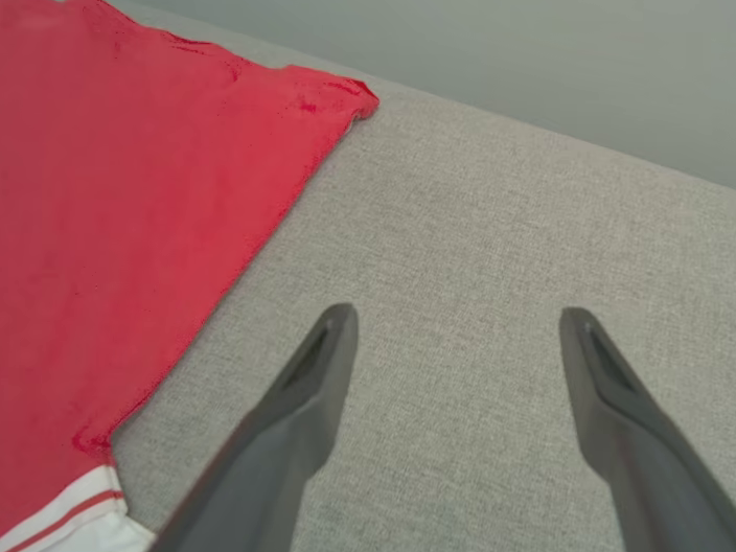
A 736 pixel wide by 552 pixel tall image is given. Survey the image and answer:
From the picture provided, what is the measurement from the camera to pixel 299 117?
345 millimetres

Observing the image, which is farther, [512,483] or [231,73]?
[231,73]

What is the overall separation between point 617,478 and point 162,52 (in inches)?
16.11

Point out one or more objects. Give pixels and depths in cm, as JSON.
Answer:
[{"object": "garment", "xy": [5, 213], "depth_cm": 29.3}]

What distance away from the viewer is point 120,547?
203 millimetres

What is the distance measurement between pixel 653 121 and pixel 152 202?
0.460 meters

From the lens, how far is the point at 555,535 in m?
0.204

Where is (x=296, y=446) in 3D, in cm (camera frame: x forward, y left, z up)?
(8.0, 1.0, -2.6)

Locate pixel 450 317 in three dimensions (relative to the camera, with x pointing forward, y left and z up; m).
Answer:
(0.259, -0.042, -0.021)

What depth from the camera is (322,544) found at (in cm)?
20.4

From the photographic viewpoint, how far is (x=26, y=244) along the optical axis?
0.282 metres

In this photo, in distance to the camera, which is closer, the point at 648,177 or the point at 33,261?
the point at 33,261

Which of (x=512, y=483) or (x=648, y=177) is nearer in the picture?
(x=512, y=483)

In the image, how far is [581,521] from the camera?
0.207 meters

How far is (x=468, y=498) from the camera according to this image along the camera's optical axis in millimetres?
212

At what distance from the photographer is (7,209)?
295 mm

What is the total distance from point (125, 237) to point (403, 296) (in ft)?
0.482

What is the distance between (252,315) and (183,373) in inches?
1.56
